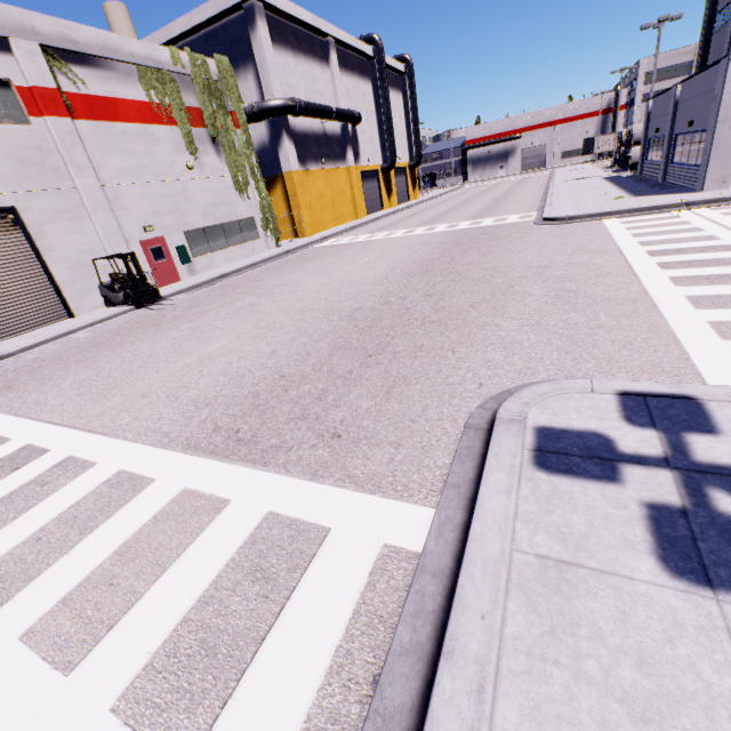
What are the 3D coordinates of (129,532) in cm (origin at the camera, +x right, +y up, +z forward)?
(-271, -192, 420)

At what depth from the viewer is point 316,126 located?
3153 centimetres

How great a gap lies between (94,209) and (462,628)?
2041 centimetres

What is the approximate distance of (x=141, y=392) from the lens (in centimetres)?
782

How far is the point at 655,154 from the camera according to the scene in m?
25.8

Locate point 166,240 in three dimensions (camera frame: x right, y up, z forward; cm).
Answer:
(-1054, 661, 1933)

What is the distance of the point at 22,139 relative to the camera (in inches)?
550

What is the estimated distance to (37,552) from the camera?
13.7 feet

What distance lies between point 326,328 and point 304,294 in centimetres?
439

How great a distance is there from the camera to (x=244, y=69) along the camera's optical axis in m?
26.6

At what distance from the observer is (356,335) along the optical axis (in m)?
8.62

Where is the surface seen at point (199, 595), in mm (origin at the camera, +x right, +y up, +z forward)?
(-1519, -2103, 3340)

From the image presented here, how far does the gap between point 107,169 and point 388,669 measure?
2154 centimetres

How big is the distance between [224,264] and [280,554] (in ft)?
73.4

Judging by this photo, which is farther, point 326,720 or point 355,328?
point 355,328

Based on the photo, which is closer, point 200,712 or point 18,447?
point 200,712

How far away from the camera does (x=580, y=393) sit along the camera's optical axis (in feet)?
15.1

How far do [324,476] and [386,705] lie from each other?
2.36m

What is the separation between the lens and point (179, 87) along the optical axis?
19656 mm

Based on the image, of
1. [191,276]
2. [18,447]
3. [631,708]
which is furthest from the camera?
[191,276]

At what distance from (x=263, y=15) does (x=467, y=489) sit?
110 feet

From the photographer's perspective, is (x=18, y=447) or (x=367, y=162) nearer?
(x=18, y=447)

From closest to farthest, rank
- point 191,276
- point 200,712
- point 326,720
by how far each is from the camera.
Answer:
point 326,720, point 200,712, point 191,276
